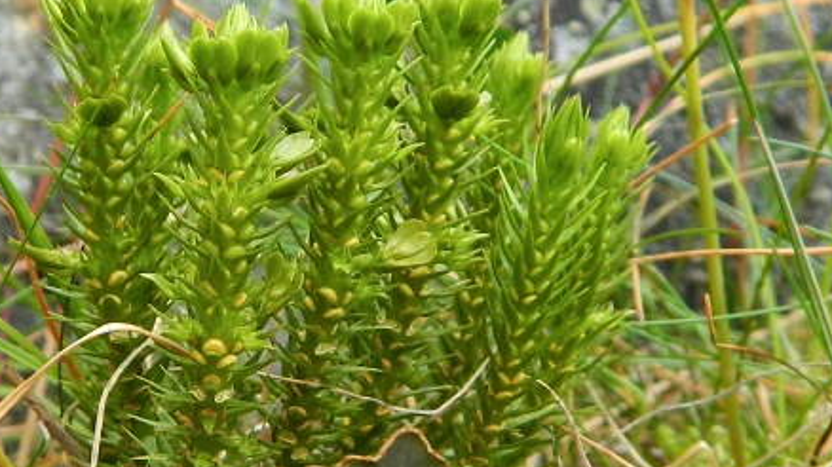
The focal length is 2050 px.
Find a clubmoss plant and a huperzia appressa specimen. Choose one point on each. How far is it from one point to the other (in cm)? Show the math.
Clubmoss plant: at (329, 255), depth ≈ 27.1 cm
Huperzia appressa specimen: at (219, 302), depth ≈ 26.5 cm
Offset across the image ≈ 1.6 cm
Depth offset = 27.1 - 26.5 = 0.6 cm
Distance = √(offset across the image² + depth offset²) = √(1.6² + 0.6²) = 1.7 cm
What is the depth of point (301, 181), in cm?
26.5
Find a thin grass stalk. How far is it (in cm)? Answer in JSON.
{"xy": [701, 181], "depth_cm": 35.3}
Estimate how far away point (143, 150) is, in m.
0.274
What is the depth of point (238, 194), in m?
0.259
